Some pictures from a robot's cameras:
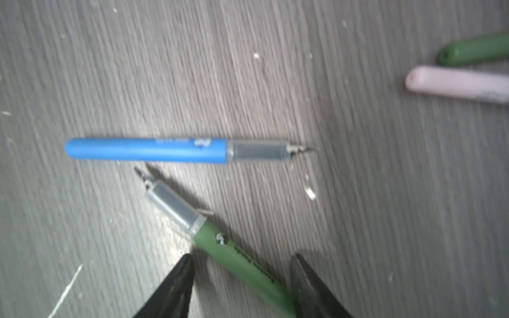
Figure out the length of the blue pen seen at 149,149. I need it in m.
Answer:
0.123
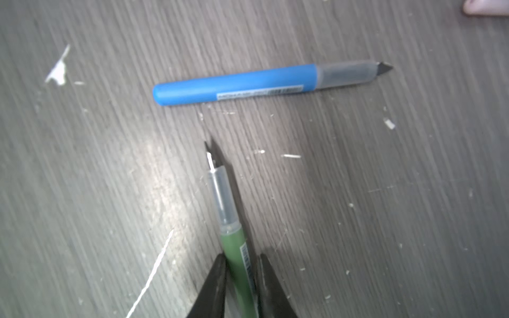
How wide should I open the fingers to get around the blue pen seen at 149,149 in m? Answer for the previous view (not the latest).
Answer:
0.011
